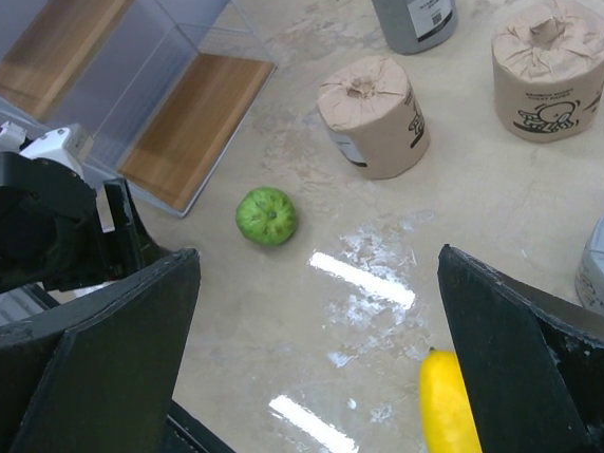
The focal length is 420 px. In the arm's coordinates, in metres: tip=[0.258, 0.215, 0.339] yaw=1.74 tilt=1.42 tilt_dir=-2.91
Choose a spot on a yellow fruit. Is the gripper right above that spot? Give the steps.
Yellow fruit: at (450, 429)
Going straight down, the gripper lands at: (437, 370)
Error right in the picture ≈ 0.003 m
Error up in the picture ≈ -0.046 m
Picture right, in the arm's axes = (cos(yaw), sin(yaw)) = (cos(1.74), sin(1.74)) = (-0.168, 0.986)
Picture up, in the arm's axes = (-sin(yaw), cos(yaw)) = (-0.986, -0.168)
Move = error right × picture right + error up × picture up = 0.003 × (-0.168, 0.986) + (-0.046) × (-0.986, -0.168) = (0.045, 0.011) m
New position = tip + move = (0.258, 0.215) + (0.045, 0.011) = (0.303, 0.226) m
Distance to move = √(0.045² + 0.011²) = 0.046 m
Lined up (within 0.02 m)? 0.046 ≥ 0.02, so no
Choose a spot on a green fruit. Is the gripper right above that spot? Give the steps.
Green fruit: at (266, 218)
Going straight down, the gripper lands at: (437, 370)
Error right in the picture ≈ -0.174 m
Error up in the picture ≈ 0.181 m
Picture right, in the arm's axes = (cos(yaw), sin(yaw)) = (cos(1.74), sin(1.74)) = (-0.168, 0.986)
Picture up, in the arm's axes = (-sin(yaw), cos(yaw)) = (-0.986, -0.168)
Move = error right × picture right + error up × picture up = -0.174 × (-0.168, 0.986) + 0.181 × (-0.986, -0.168) = (-0.149, -0.202) m
New position = tip + move = (0.258, 0.215) + (-0.149, -0.202) = (0.109, 0.013) m
Distance to move = √((-0.149)² + (-0.202)²) = 0.251 m
Lined up (within 0.02 m)? 0.251 ≥ 0.02, so no
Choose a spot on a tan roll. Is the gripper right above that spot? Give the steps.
Tan roll: at (552, 51)
Going straight down, the gripper lands at: (437, 370)
Error right in the picture ≈ 0.156 m
Error up in the picture ≈ 0.262 m
Picture right, in the arm's axes = (cos(yaw), sin(yaw)) = (cos(1.74), sin(1.74)) = (-0.168, 0.986)
Picture up, in the arm's axes = (-sin(yaw), cos(yaw)) = (-0.986, -0.168)
Move = error right × picture right + error up × picture up = 0.156 × (-0.168, 0.986) + 0.262 × (-0.986, -0.168) = (-0.285, 0.110) m
New position = tip + move = (0.258, 0.215) + (-0.285, 0.110) = (-0.027, 0.325) m
Distance to move = √((-0.285)² + 0.110²) = 0.305 m
Lined up (within 0.02 m)? 0.305 ≥ 0.02, so no
